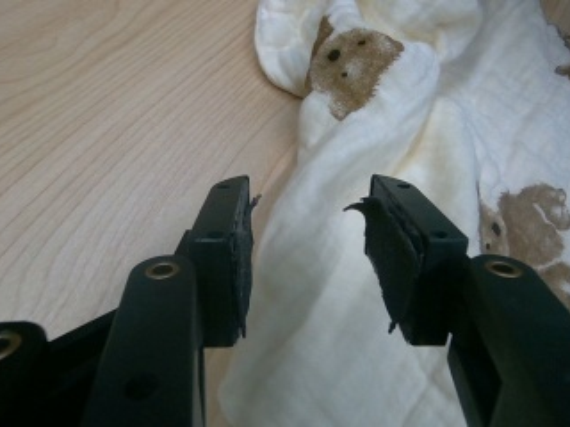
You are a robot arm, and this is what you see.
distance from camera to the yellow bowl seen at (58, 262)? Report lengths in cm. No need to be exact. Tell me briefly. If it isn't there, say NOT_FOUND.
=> NOT_FOUND
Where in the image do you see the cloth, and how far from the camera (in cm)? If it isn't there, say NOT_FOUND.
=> (440, 114), 17 cm
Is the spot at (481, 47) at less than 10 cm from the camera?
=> No
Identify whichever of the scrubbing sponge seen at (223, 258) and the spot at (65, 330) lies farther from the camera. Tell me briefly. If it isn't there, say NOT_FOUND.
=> NOT_FOUND
